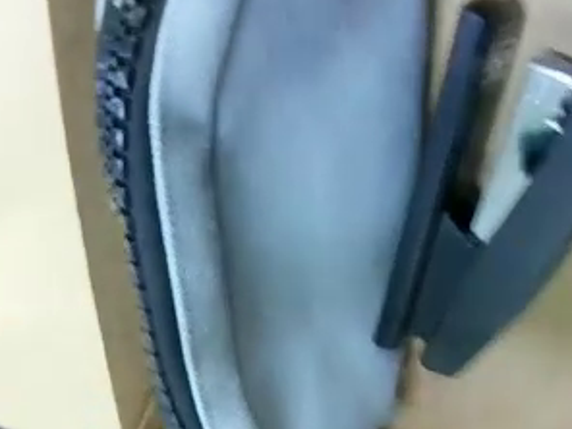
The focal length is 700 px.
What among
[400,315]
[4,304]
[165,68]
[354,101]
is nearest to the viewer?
[165,68]

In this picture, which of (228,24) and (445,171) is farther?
(445,171)

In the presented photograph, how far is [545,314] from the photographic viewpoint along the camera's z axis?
0.745 feet

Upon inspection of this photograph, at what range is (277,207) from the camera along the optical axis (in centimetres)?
20.1

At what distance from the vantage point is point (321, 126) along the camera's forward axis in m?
0.199

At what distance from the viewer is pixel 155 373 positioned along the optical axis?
0.213m

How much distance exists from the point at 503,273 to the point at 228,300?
0.289ft

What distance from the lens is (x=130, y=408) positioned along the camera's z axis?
0.889 ft

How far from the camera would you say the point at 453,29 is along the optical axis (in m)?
0.216

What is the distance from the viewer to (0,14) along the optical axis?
21.8 cm

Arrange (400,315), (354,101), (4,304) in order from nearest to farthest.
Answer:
(354,101) → (400,315) → (4,304)

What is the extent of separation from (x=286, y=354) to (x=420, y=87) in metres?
0.095

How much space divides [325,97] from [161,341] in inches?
3.38

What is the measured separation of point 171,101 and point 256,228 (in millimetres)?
48

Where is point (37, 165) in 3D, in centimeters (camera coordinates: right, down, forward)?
(-8.6, -1.8, 23.5)

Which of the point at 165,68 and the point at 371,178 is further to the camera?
the point at 371,178

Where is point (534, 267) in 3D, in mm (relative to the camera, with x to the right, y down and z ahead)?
(78, 16, 211)

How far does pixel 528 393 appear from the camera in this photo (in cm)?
24.2

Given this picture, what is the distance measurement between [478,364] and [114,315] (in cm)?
13.8

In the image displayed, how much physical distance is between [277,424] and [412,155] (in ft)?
0.324

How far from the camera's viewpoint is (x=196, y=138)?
17.7 centimetres

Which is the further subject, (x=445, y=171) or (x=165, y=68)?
(x=445, y=171)

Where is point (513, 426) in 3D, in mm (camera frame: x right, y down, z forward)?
(87, 79, 250)
